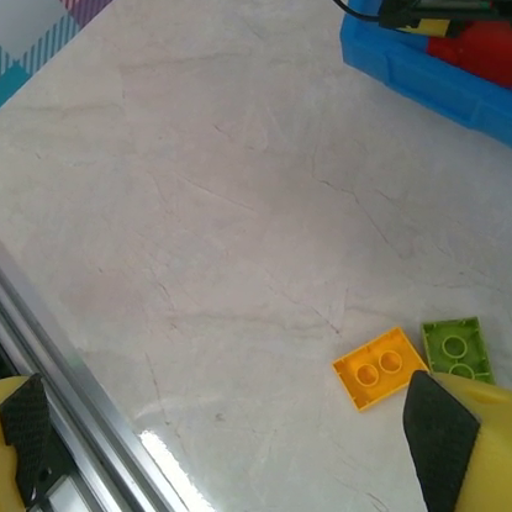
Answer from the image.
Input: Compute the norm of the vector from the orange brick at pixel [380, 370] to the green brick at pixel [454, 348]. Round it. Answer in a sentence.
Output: The 3D distance between the orange brick at pixel [380, 370] and the green brick at pixel [454, 348] comes to 4 cm.
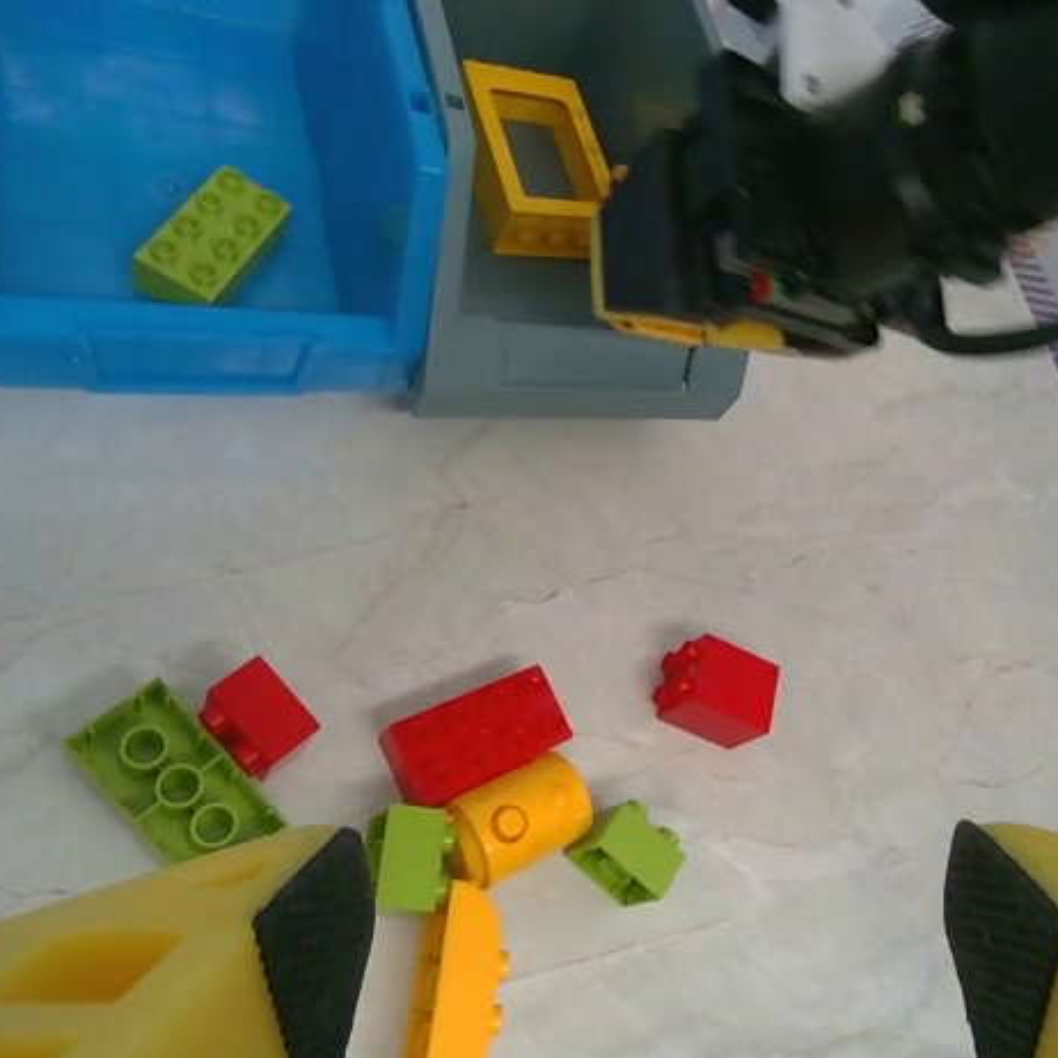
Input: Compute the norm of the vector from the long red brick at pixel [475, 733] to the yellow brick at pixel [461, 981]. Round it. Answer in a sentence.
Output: The 3D distance between the long red brick at pixel [475, 733] and the yellow brick at pixel [461, 981] comes to 8 cm.
